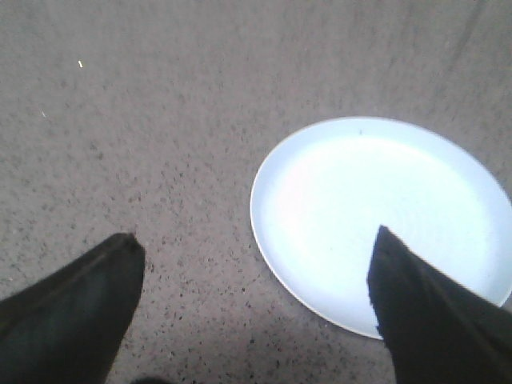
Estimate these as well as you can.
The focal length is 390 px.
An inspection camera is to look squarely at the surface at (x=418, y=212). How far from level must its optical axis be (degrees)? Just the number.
87
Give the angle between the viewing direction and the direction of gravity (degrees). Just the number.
36
